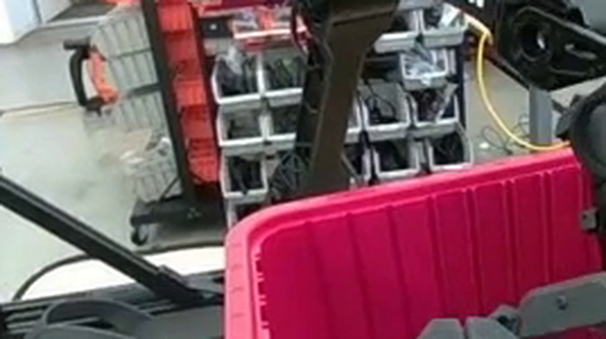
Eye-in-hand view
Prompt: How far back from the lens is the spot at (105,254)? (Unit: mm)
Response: Roughly 803 mm from the viewpoint.

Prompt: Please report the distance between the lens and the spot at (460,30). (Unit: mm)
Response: Estimated at 2359 mm.

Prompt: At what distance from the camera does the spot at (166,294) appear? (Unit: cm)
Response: Maybe 82.4 cm.

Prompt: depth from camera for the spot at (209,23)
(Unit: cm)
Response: Estimated at 261.9 cm.

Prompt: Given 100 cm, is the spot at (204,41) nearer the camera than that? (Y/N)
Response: N

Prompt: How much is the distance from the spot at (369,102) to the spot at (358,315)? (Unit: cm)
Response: Around 197.6 cm.

